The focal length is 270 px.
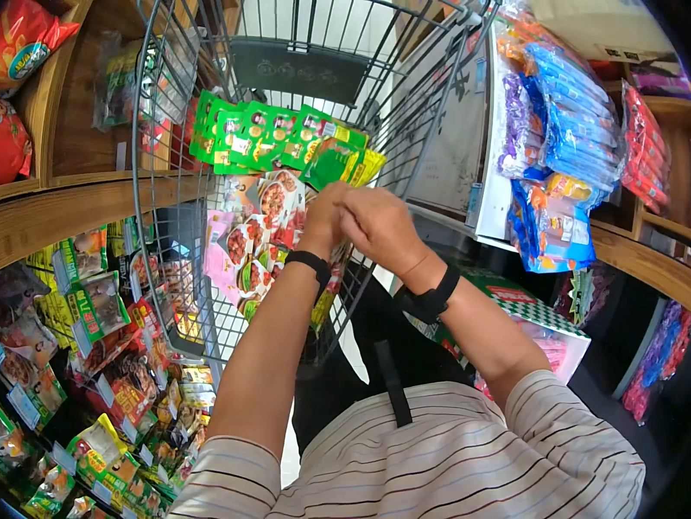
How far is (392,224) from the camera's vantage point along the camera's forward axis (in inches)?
12.24

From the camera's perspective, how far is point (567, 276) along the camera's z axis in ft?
2.243

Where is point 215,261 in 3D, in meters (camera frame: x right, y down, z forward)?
(-0.323, 0.005, 0.607)

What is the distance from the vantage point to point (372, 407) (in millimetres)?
374

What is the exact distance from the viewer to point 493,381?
288 millimetres

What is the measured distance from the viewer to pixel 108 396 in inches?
14.53

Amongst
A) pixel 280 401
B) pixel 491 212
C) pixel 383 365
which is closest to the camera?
pixel 280 401

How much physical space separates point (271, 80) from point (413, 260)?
1.470 feet

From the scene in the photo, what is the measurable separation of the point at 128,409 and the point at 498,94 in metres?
1.196

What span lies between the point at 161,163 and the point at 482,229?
0.741 metres

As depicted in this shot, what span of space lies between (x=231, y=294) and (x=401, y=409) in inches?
19.48

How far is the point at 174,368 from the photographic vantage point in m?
1.048

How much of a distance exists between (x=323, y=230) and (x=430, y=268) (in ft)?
0.602

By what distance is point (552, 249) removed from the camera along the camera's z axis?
0.427 meters

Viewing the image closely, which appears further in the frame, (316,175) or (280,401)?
(316,175)

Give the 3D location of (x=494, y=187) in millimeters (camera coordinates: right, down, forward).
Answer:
(301, -142, 457)

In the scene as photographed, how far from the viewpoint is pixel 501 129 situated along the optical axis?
1.334 ft

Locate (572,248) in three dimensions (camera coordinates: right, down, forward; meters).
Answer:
(0.526, -0.024, 0.445)

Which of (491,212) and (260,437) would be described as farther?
(491,212)

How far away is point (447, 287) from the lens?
323mm

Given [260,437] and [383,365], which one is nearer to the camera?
[260,437]

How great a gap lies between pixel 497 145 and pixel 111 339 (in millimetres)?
1063

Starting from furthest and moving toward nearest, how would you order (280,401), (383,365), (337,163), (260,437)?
(337,163), (383,365), (280,401), (260,437)
